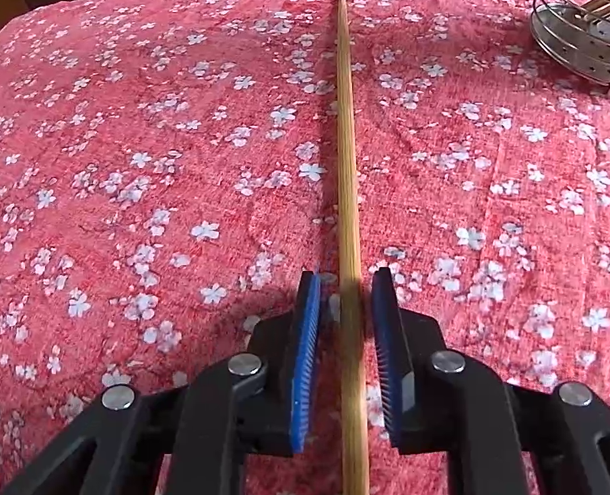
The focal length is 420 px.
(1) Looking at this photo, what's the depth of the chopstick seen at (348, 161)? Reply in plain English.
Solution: The depth of the chopstick seen at (348, 161) is 15.4 cm.
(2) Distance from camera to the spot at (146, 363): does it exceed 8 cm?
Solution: Yes
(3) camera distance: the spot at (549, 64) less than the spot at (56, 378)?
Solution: No
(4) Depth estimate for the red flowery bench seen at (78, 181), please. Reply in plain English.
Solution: The red flowery bench seen at (78, 181) is at a depth of 17.2 cm.
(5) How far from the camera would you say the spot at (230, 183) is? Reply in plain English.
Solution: The range from the camera to the spot at (230, 183) is 16.0 cm.
